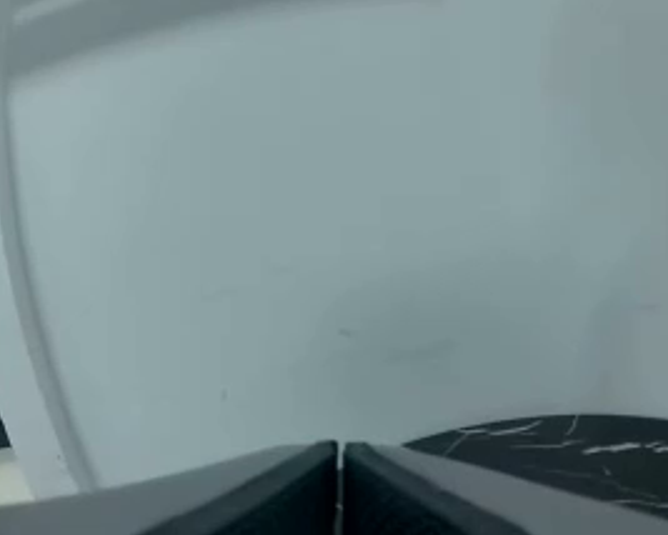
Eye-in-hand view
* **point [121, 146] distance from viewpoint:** 0.60 meters
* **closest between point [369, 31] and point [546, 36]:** point [546, 36]
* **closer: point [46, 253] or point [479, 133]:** point [46, 253]
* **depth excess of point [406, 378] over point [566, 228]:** 0.09 meters
